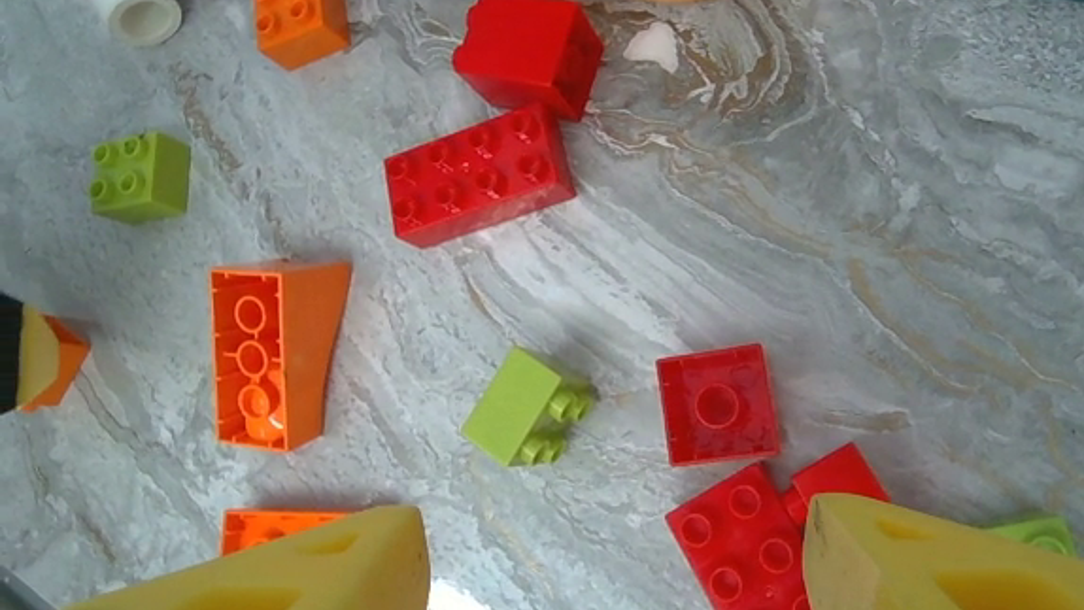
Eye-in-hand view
From the camera's view, which of right or left makes the statement 'the red square lego at <720, 410> lies to the ___ of the long red lego at <488, 174>' true?
Answer:
right
Always grabbing the leftmost remaining item in view, which of the square lime green brick at <140, 178> or the long red lego at <488, 174> gets picked second?
Answer:
the long red lego
In top-left-origin pixel coordinates, is the y of the red square lego at <720, 410> minus the y of the square lime green brick at <140, 178> positive or negative?
Answer:
positive
If a caption for this image read 'the red square lego at <720, 410> is on the right, the square lime green brick at <140, 178> is on the left', would the caption contain an error?
Answer:
no
